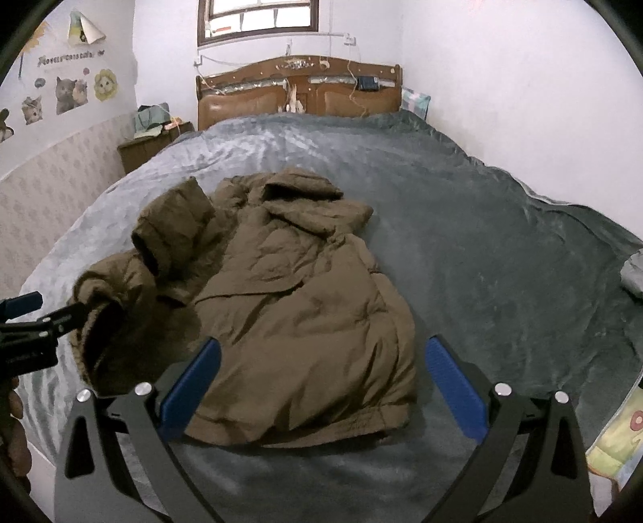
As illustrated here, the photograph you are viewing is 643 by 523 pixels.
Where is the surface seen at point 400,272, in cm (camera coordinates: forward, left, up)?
(40.2, -13.1, -1.4)

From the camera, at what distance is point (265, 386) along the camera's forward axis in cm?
20.0

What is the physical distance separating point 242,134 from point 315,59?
102.2 centimetres

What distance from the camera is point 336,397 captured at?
0.193 metres

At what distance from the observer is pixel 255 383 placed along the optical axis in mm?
205

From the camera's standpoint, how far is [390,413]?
0.198 metres

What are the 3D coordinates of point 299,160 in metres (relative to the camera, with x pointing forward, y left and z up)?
(0.888, 0.089, 0.399)

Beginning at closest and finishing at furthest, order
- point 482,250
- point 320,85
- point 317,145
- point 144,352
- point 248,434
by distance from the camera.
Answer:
1. point 248,434
2. point 144,352
3. point 482,250
4. point 317,145
5. point 320,85

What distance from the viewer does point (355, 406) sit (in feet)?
0.654

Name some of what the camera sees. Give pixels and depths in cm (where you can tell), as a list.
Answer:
- patterned cloth (619, 439)
- coat (289, 306): 29.0 cm

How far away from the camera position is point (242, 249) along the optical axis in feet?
1.370

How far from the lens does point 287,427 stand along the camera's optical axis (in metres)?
0.182

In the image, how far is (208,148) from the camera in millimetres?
1126

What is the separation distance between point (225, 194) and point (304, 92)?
1645 mm

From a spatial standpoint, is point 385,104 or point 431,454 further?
point 385,104

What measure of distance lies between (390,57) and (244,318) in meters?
2.369

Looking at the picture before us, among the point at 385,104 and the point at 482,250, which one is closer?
the point at 482,250

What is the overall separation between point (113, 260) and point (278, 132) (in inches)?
53.22
